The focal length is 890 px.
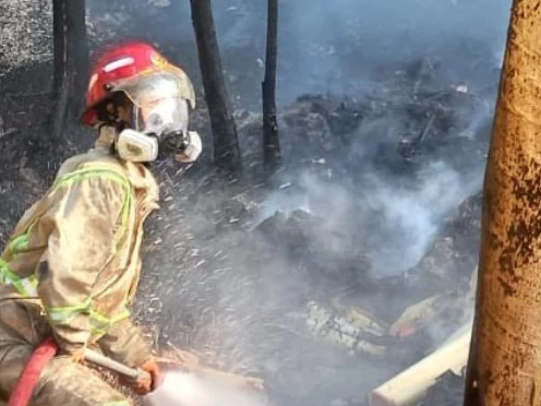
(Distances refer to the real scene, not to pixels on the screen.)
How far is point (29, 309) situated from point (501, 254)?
220 cm

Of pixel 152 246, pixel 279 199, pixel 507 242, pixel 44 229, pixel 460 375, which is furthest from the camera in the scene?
pixel 279 199

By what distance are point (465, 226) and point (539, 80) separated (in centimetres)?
570

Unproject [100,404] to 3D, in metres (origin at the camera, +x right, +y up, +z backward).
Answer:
(-0.70, -0.83, -3.62)

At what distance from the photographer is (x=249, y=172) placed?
29.6 ft

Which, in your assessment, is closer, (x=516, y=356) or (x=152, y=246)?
(x=516, y=356)

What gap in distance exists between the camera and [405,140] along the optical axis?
10.2 m

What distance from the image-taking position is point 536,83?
2.13 meters

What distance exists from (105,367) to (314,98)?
7.47m

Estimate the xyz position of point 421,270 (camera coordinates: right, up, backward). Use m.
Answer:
(1.25, -0.56, -7.39)

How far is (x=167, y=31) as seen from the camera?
1184cm

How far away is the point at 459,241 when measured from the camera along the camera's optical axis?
7.51 metres

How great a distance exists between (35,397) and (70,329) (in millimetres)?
411

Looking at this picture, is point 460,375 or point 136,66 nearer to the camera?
point 136,66

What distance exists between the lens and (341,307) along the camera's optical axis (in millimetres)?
7028

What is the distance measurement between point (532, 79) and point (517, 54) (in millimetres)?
74

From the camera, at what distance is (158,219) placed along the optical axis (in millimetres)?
7762

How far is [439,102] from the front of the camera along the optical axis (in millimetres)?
11175

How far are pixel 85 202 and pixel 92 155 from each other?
0.29 metres

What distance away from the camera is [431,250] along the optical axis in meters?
7.52

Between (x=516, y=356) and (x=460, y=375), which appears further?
(x=460, y=375)

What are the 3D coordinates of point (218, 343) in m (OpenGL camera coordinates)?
(-0.38, -1.03, -6.46)

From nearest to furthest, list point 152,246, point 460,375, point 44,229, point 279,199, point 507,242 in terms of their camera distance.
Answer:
point 507,242 < point 44,229 < point 460,375 < point 152,246 < point 279,199
